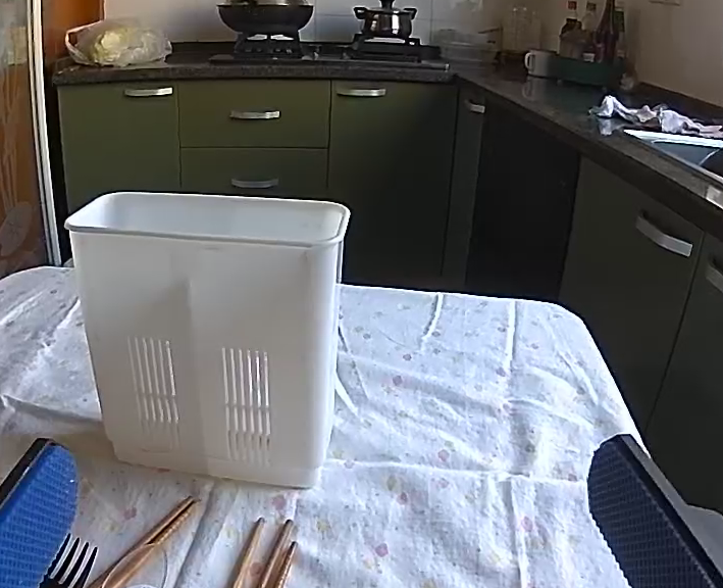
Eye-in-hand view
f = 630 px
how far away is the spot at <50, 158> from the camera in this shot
180.6 cm.
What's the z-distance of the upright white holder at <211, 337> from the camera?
31.4 cm.
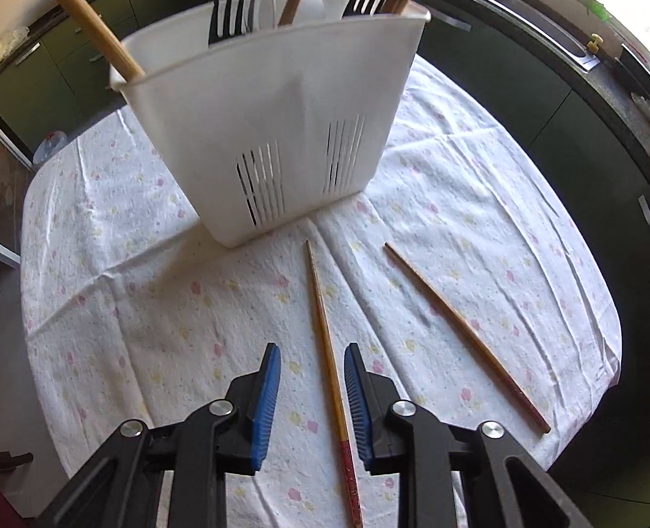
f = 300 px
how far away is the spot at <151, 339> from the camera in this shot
19.0 cm.
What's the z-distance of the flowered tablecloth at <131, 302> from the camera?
19.9 cm.
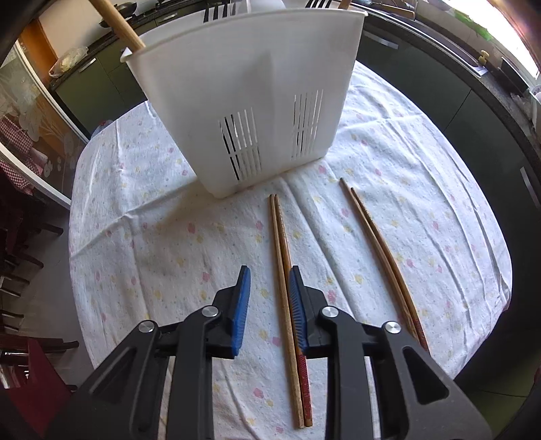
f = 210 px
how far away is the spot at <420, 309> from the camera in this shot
15.0 cm.
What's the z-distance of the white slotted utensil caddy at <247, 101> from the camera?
11.0 cm.
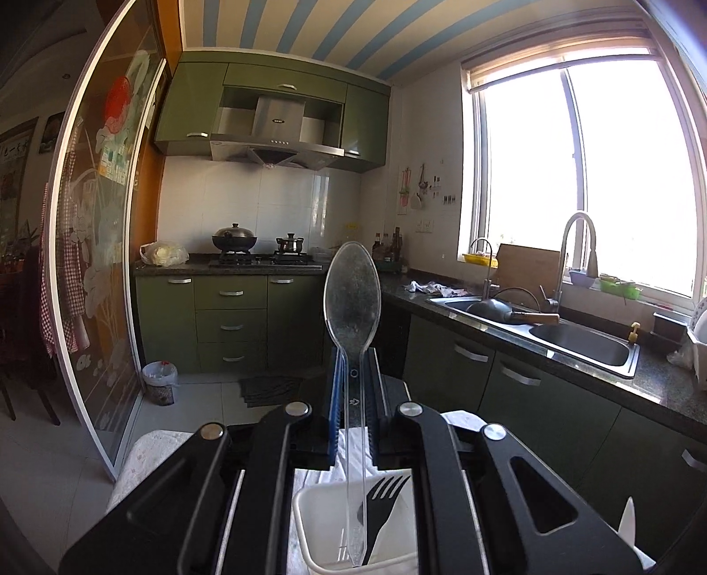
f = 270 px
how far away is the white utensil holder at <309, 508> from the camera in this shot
12.3 cm.
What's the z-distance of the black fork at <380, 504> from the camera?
13.9 cm.
